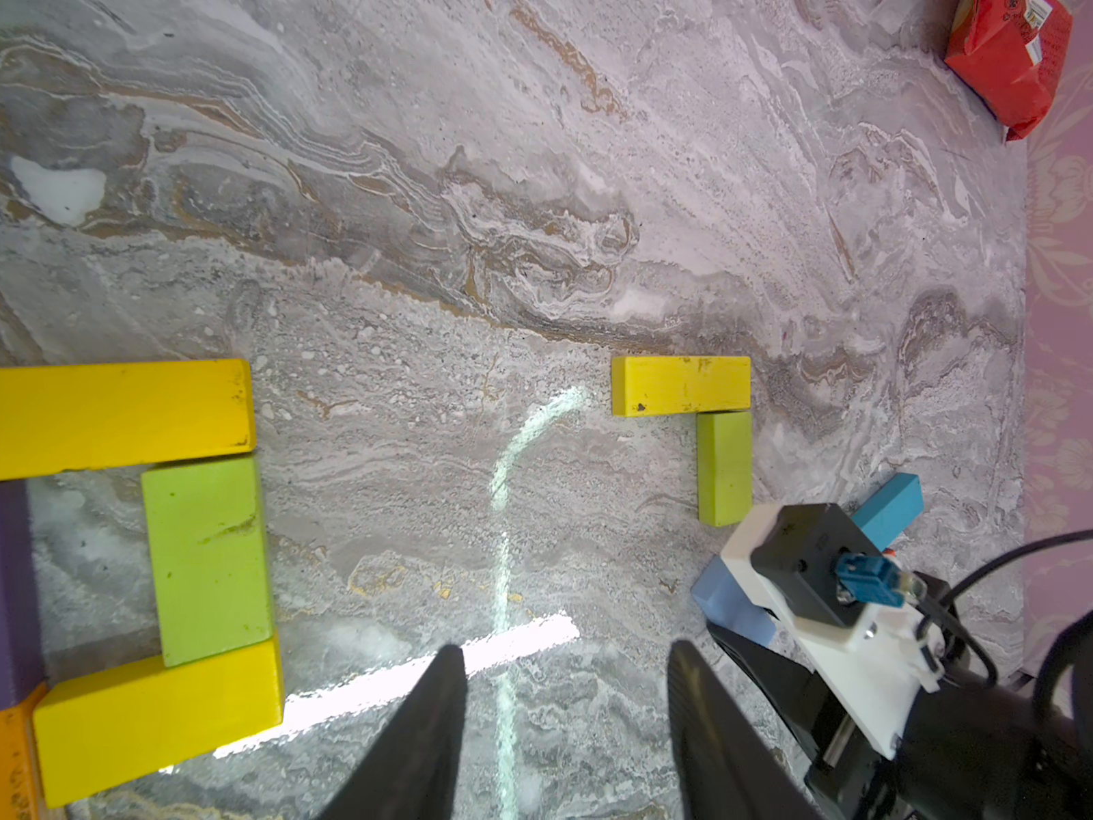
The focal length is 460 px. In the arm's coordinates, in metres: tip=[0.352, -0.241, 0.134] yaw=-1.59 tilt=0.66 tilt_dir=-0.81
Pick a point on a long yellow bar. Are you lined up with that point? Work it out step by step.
Long yellow bar: at (82, 423)
Going straight down, the gripper lands at: (433, 522)
Offset right in the picture ≈ -0.106 m
Offset up in the picture ≈ 0.045 m
Picture right, in the arm's axes = (cos(yaw), sin(yaw)) = (cos(-1.59), sin(-1.59)) = (-0.019, -1.000)
Picture up, in the arm's axes = (-sin(yaw), cos(yaw)) = (1.000, -0.019)
Move = offset right * picture right + offset up * picture up = -0.106 * (-0.019, -1.000) + 0.045 * (1.000, -0.019) = (0.047, 0.105) m
Goal = tip + move = (0.352, -0.241) + (0.047, 0.105) = (0.399, -0.136) m
Distance to move = sqrt(0.047^2 + 0.105^2) = 0.115 m
Lined up (within 0.02 m)? 0.115 >= 0.02, so no
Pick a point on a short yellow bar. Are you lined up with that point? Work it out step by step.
Short yellow bar: at (680, 386)
Going straight down, the gripper lands at: (433, 522)
Offset right in the picture ≈ 0.126 m
Offset up in the picture ≈ 0.054 m
Picture right, in the arm's axes = (cos(yaw), sin(yaw)) = (cos(-1.59), sin(-1.59)) = (-0.019, -1.000)
Picture up, in the arm's axes = (-sin(yaw), cos(yaw)) = (1.000, -0.019)
Move = offset right * picture right + offset up * picture up = 0.126 * (-0.019, -1.000) + 0.054 * (1.000, -0.019) = (0.052, -0.127) m
Goal = tip + move = (0.352, -0.241) + (0.052, -0.127) = (0.404, -0.368) m
Distance to move = sqrt(0.052^2 + (-0.127)^2) = 0.137 m
Lined up (within 0.02 m)? 0.137 >= 0.02, so no
